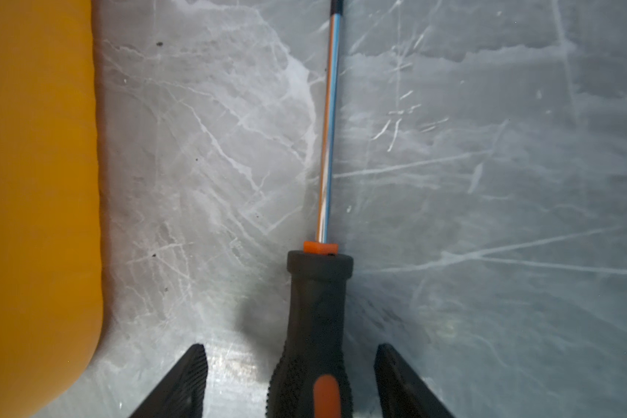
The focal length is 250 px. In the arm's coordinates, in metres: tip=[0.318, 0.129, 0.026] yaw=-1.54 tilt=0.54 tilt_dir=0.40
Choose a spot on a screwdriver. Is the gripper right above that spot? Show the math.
Screwdriver: pixel (309, 405)
Spot straight below the gripper: (294, 358)
Offset right in the picture ≈ 0.008 m
Offset up in the picture ≈ -0.009 m
Picture right, in the arm's axes = (cos(yaw), sin(yaw)) = (cos(-1.54), sin(-1.54)) = (0.031, -1.000)
Picture up, in the arm's axes = (-sin(yaw), cos(yaw)) = (1.000, 0.031)
Move = offset right × picture right + offset up × picture up = 0.008 × (0.031, -1.000) + (-0.009) × (1.000, 0.031) = (-0.009, -0.008) m
Goal = tip + move = (0.318, 0.129) + (-0.009, -0.008) = (0.309, 0.121) m
Length of the move = √((-0.009)² + (-0.008)²) = 0.012 m
Lined up (within 0.02 m)? 0.012 < 0.02, so yes
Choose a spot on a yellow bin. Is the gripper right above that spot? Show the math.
Yellow bin: pixel (24, 196)
Spot straight below the gripper: (294, 358)
Offset right in the picture ≈ -0.091 m
Offset up in the picture ≈ 0.056 m
Picture right, in the arm's axes = (cos(yaw), sin(yaw)) = (cos(-1.54), sin(-1.54)) = (0.031, -1.000)
Picture up, in the arm's axes = (-sin(yaw), cos(yaw)) = (1.000, 0.031)
Move = offset right × picture right + offset up × picture up = -0.091 × (0.031, -1.000) + 0.056 × (1.000, 0.031) = (0.053, 0.093) m
Goal = tip + move = (0.318, 0.129) + (0.053, 0.093) = (0.371, 0.222) m
Length of the move = √(0.053² + 0.093²) = 0.107 m
Lined up (within 0.02 m)? 0.107 ≥ 0.02, so no
